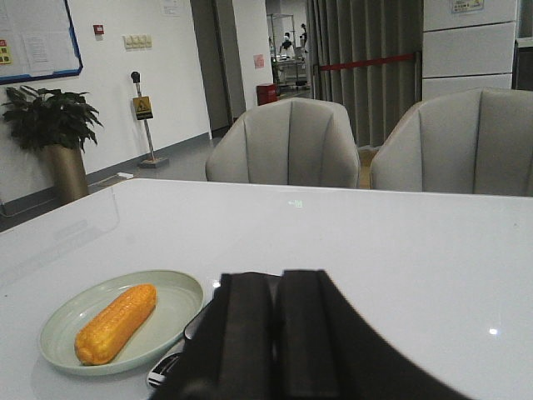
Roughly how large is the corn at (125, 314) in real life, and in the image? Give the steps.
Physical span ≈ 12.6 cm
Opposite edges: (80, 360), (154, 287)
Span in the image = √((154 - 80)² + (360 - 287)²) = 104 px
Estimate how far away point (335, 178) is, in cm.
115.4
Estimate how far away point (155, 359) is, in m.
0.452
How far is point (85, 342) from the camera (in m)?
0.446
